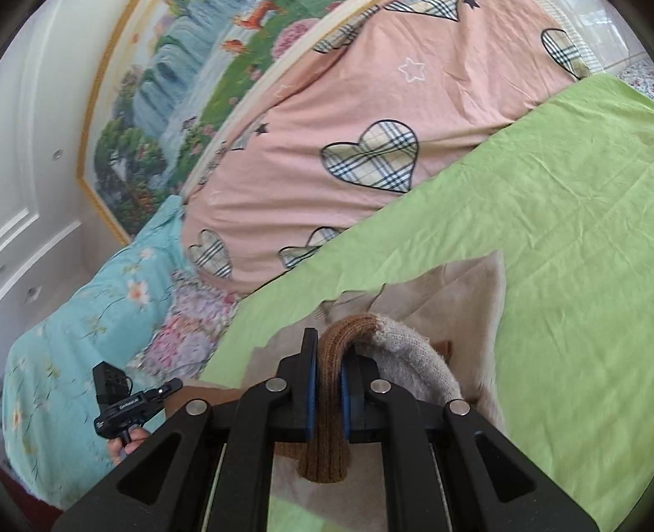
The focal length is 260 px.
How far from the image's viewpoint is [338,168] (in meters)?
0.534

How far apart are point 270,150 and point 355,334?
1.815 feet

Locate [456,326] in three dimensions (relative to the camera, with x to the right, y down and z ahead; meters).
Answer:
(0.135, 0.063, 0.243)

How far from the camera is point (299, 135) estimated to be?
524mm

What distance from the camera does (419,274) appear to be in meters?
0.380

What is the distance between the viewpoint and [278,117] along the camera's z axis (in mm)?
540

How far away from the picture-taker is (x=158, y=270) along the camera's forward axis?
78.8 centimetres

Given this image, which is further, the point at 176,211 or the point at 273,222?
the point at 176,211

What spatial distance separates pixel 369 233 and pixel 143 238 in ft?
3.037

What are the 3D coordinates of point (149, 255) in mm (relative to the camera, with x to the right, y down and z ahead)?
(-643, -42, 781)

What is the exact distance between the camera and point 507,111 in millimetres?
354

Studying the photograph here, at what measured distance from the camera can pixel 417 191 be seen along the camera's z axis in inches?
19.45

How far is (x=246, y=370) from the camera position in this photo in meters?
0.495

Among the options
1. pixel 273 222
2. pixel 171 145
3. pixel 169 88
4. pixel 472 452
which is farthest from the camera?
pixel 171 145

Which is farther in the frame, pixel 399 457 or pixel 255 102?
pixel 255 102

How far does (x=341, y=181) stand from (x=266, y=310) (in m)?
0.377

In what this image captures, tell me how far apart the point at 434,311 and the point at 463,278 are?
0.053 meters

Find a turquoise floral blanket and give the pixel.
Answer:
(76, 327)
